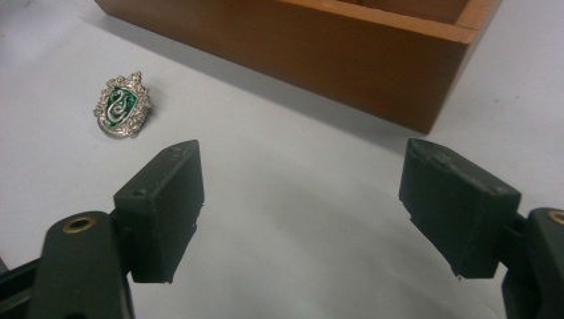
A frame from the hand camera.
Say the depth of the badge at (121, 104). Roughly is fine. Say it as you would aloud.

Sixteen centimetres

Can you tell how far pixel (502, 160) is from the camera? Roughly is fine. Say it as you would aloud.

Twelve centimetres

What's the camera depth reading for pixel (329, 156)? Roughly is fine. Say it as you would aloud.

Thirteen centimetres

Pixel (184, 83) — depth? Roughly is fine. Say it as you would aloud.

Eighteen centimetres

